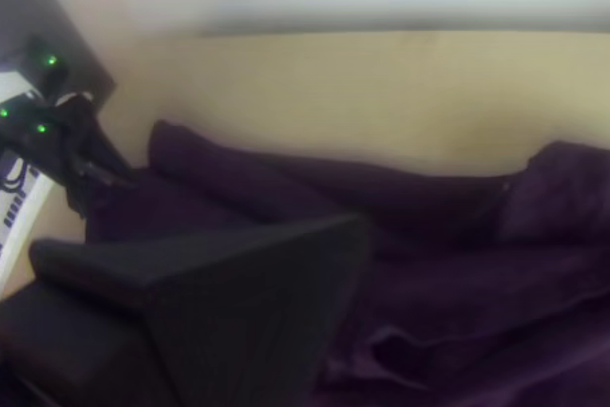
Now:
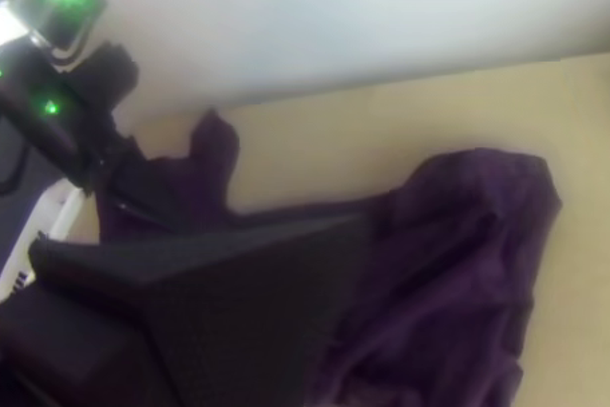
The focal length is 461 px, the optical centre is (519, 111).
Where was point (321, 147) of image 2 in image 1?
[363, 100]
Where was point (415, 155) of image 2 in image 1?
[482, 131]
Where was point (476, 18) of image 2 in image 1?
out of view
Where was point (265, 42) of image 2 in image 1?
out of view
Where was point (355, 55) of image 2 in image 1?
out of view
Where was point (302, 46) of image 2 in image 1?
out of view
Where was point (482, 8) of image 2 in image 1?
out of view
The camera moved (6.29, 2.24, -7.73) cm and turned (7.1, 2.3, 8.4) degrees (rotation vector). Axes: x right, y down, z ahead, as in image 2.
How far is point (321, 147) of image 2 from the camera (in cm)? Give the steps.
Match in image 1: (363, 100)
Lens distortion: too large to triangulate
Depth ≈ 48.6 cm
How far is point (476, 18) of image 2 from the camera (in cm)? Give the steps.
Match in image 1: out of view, so can't triangulate
Depth ≈ 61.7 cm
